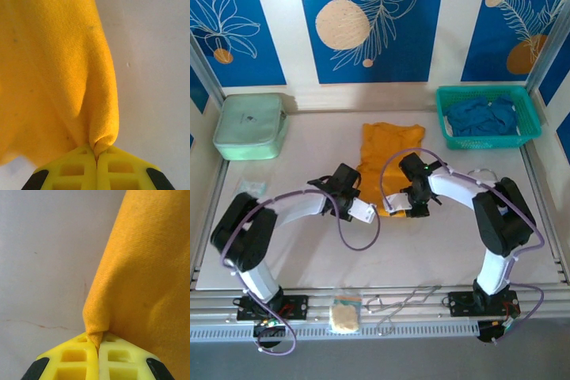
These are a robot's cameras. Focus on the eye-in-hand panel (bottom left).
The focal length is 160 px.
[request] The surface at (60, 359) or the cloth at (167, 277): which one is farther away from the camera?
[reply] The cloth at (167, 277) is more distant.
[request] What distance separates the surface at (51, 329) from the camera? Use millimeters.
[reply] That's 111 millimeters.
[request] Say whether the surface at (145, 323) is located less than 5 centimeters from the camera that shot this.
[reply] No.
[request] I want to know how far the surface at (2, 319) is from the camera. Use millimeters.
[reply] Roughly 107 millimeters.
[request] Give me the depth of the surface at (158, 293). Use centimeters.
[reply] About 9.5 centimeters.
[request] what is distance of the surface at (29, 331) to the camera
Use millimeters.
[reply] Its depth is about 110 millimeters.
